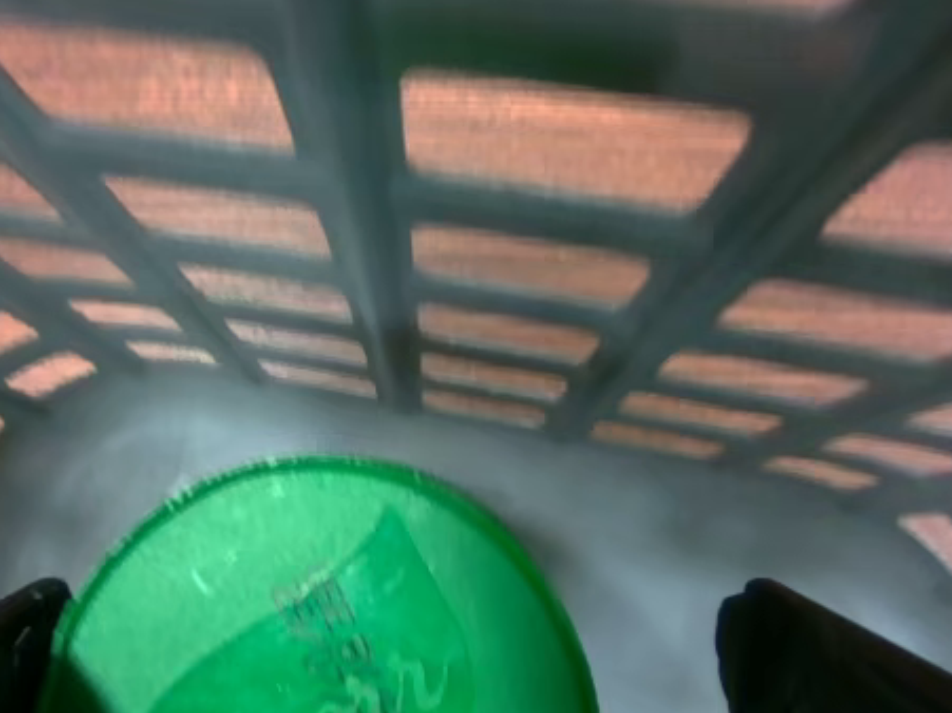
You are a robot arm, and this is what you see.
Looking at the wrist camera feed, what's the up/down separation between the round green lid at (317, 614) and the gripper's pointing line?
1.5 cm up

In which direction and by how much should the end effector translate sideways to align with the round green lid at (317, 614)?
0.9 cm to the left

